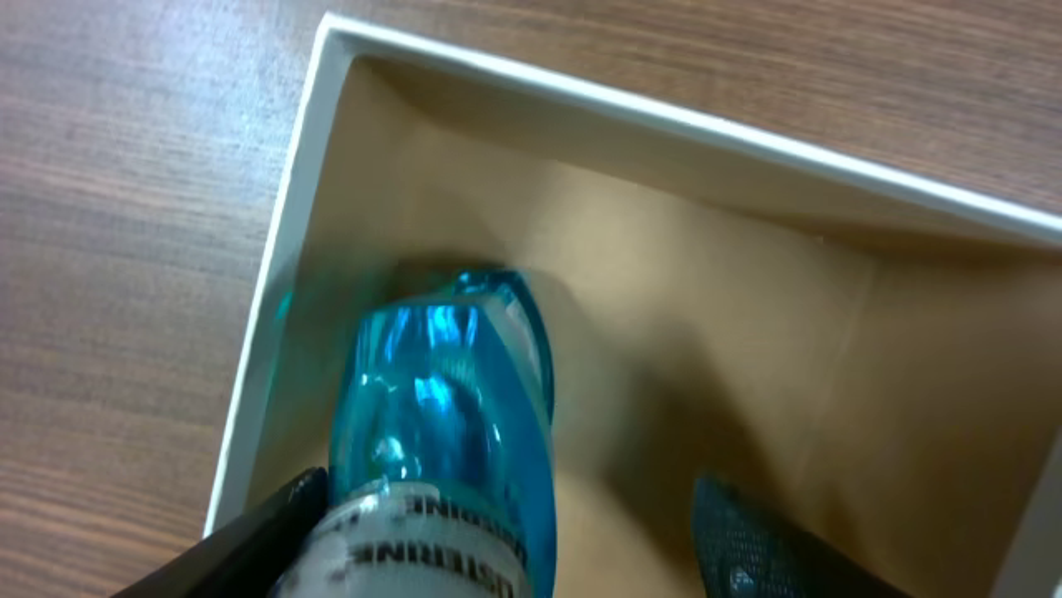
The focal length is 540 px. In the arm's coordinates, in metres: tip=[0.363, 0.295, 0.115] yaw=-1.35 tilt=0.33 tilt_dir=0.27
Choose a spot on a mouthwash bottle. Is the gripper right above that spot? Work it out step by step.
Mouthwash bottle: pixel (437, 529)
Going straight down, the gripper lands at: (524, 495)
Gap right in the picture: about -0.011 m
Gap up in the picture: about 0.007 m (as if seen from straight overhead; perspective puts the point's pixel below the landing spot)
Picture right, in the arm's axes = (cos(yaw), sin(yaw)) = (cos(-1.35), sin(-1.35)) = (0.219, -0.976)
Picture up, in the arm's axes = (-sin(yaw), cos(yaw)) = (0.976, 0.219)
Move = gap right * picture right + gap up * picture up = -0.011 * (0.219, -0.976) + 0.007 * (0.976, 0.219) = (0.004, 0.012) m
Goal = tip + move = (0.363, 0.295) + (0.004, 0.012) = (0.367, 0.307) m
Distance to move = sqrt(0.004^2 + 0.012^2) = 0.013 m
Lined up (within 0.02 m)? 0.013 < 0.02, so yes
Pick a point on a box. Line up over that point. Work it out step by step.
Box: pixel (802, 299)
Going straight down, the gripper lands at: (524, 495)
Gap right in the picture: about 0.108 m
Gap up in the picture: about 0.023 m
Picture right, in the arm's axes = (cos(yaw), sin(yaw)) = (cos(-1.35), sin(-1.35)) = (0.219, -0.976)
Picture up, in the arm's axes = (-sin(yaw), cos(yaw)) = (0.976, 0.219)
Move = gap right * picture right + gap up * picture up = 0.108 * (0.219, -0.976) + 0.023 * (0.976, 0.219) = (0.046, -0.100) m
Goal = tip + move = (0.363, 0.295) + (0.046, -0.100) = (0.409, 0.195) m
Distance to move = sqrt(0.046^2 + (-0.100)^2) = 0.110 m
Already lined up (within 0.02 m)? 0.110 >= 0.02, so no
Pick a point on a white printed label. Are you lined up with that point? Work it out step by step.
White printed label: pixel (400, 545)
Going straight down, the gripper lands at: (524, 495)
Gap right in the picture: about -0.015 m
Gap up in the picture: about 0.006 m (as if seen from straight overhead; perspective puts the point's pixel below the landing spot)
Picture right, in the arm's axes = (cos(yaw), sin(yaw)) = (cos(-1.35), sin(-1.35)) = (0.219, -0.976)
Picture up, in the arm's axes = (-sin(yaw), cos(yaw)) = (0.976, 0.219)
Move = gap right * picture right + gap up * picture up = -0.015 * (0.219, -0.976) + 0.006 * (0.976, 0.219) = (0.003, 0.016) m
Goal = tip + move = (0.363, 0.295) + (0.003, 0.016) = (0.366, 0.311) m
Distance to move = sqrt(0.003^2 + 0.016^2) = 0.016 m
Lined up (within 0.02 m)? 0.016 < 0.02, so yes
